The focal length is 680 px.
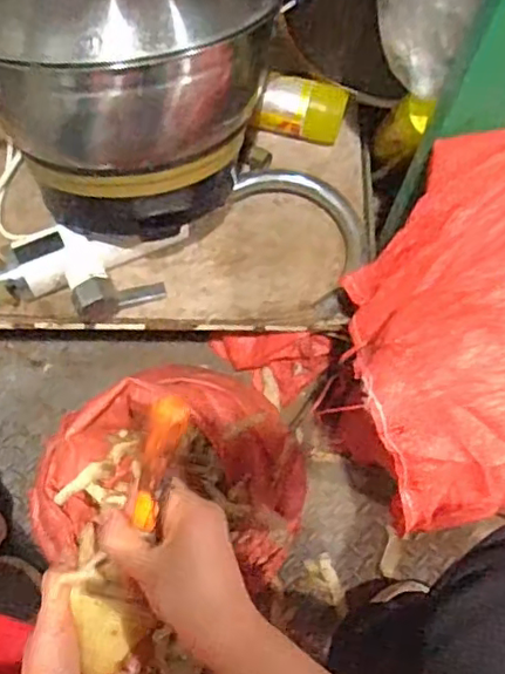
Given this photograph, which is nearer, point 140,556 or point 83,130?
point 140,556

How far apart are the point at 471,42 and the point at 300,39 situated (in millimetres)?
277

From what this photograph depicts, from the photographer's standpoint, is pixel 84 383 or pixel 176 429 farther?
pixel 84 383

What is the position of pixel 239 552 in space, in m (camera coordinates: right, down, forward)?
(-0.014, 0.230, 0.700)

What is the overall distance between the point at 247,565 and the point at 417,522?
0.763 ft

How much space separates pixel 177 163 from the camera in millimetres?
693

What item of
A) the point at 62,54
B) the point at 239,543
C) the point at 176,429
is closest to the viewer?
the point at 176,429

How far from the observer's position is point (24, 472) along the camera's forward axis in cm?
82.3

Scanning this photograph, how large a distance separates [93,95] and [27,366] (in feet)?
1.236

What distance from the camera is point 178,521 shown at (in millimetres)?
386

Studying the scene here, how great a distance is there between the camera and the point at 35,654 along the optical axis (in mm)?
380

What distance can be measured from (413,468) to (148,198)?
36.7cm

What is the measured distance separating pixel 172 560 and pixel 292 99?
612mm

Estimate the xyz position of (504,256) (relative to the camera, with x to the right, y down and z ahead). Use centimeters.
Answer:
(20.5, -6.1, 61.0)

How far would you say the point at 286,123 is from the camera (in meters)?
0.858

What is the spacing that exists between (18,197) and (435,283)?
49.4cm

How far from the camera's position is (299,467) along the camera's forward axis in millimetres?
760

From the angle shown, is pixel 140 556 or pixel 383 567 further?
pixel 383 567

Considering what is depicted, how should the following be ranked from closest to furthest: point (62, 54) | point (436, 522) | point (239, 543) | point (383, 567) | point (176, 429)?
point (176, 429) < point (436, 522) < point (62, 54) < point (239, 543) < point (383, 567)

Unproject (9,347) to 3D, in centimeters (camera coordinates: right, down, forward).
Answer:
(-32.3, 1.5, 88.8)

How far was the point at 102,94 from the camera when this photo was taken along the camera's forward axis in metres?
0.645

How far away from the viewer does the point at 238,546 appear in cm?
69.4

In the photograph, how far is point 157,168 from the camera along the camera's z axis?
69.3 cm
